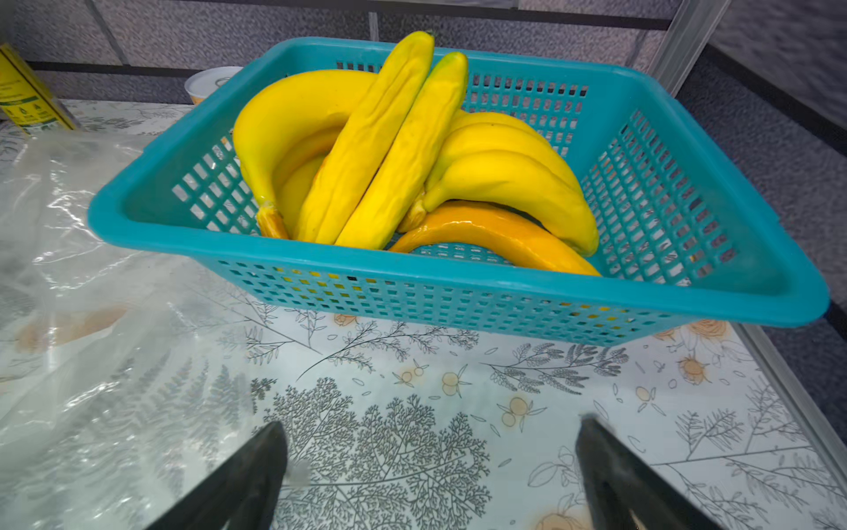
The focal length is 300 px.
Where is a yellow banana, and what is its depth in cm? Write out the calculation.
Position in the image: (407, 164)
Opposite edges: (392, 145), (431, 167)
Size in the image = √((431 − 392)² + (167 − 145)²) = 45 px
Physical size ≈ 3.2 cm
Depth = focal length × physical size ÷ size in the image = 300 × 3.2 ÷ 45 = 21.3 cm
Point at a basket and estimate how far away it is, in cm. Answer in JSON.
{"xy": [698, 255], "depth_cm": 19.2}
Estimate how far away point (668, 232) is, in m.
0.209
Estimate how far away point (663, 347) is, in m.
0.226
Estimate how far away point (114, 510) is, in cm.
15.5
